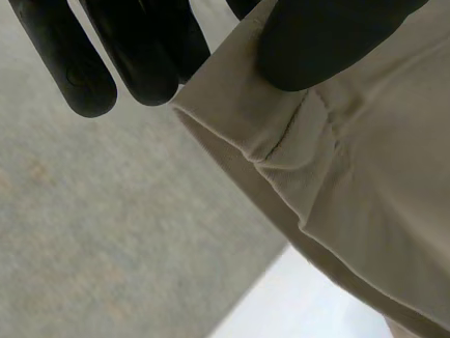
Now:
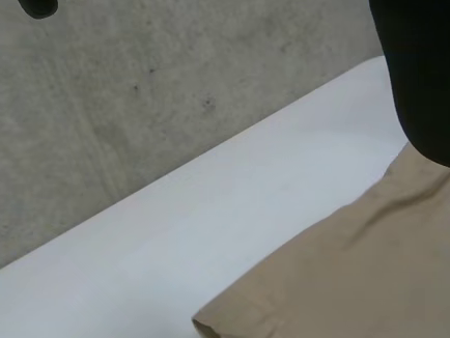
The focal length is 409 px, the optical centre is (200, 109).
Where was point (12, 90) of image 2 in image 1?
[191, 178]
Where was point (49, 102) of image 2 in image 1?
[218, 177]
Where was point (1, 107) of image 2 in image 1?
[188, 193]
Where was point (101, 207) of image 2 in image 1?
[283, 246]
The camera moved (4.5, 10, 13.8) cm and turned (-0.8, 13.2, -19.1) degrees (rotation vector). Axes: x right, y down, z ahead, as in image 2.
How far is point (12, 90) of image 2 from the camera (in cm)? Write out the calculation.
Match in image 1: (191, 178)
Lens distortion: small
Corrected for the turn = (191, 178) rotated by (0.8, -13.2, 19.1) degrees = (74, 152)
Disparity in x = 74 - 12 = 62 px
Pixels from centre = 74 - 200 = -126 px
Depth = (focal length * move right - pixels from centre * move ahead) / disparity = (409 * 4.5 - (-126) * 13.8) / 62 = (1840.5 - (-1738.8)) / 62 = 3579.3 / 62 = 57.7 cm
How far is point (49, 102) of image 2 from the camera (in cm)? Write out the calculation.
Match in image 1: (218, 177)
Lens distortion: small
Corrected for the turn = (218, 177) rotated by (0.8, -13.2, 19.1) degrees = (102, 159)
Disparity in y = 159 - 102 = 57 px
Pixels from centre = 159 - 109 = 50 px
Depth = (focal length * move down - pixels from centre * move ahead) / disparity = (409 * 10 - 50 * 13.8) / 57 = (4090 - 690) / 57 = 3400 / 57 = 59.6 cm
